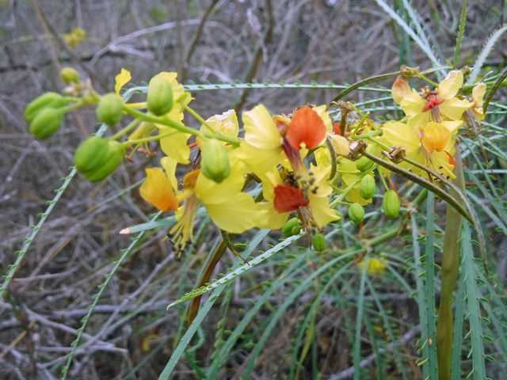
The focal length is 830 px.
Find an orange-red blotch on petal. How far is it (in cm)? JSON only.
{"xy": [306, 128], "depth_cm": 16.6}
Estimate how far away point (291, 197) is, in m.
0.169
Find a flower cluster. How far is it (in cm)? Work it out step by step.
Location: (263, 153)
Edges: (32, 131), (453, 157)
Size in the image = sqrt((453 - 32)**2 + (157 - 131)**2) = 422 px
Actual size ~ 8.7 cm
Distance from the camera = focal length * actual size / size in the image = 830 * 8.7 / 422 = 17.1 cm
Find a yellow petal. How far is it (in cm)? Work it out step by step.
Location: (235, 213)
Edges: (209, 214), (260, 212)
Size in the image = sqrt((260 - 209)**2 + (214 - 212)**2) = 51 px
Actual size ~ 1.0 cm
Distance from the camera = focal length * actual size / size in the image = 830 * 1.0 / 51 = 16.3 cm
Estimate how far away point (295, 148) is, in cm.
16.8
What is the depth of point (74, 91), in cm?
15.1
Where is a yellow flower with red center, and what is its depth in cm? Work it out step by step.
Location: (197, 195)
Edges: (142, 188), (261, 213)
Size in the image = sqrt((261 - 142)**2 + (213 - 188)**2) = 122 px
Actual size ~ 2.5 cm
Distance from the camera = focal length * actual size / size in the image = 830 * 2.5 / 122 = 17.0 cm
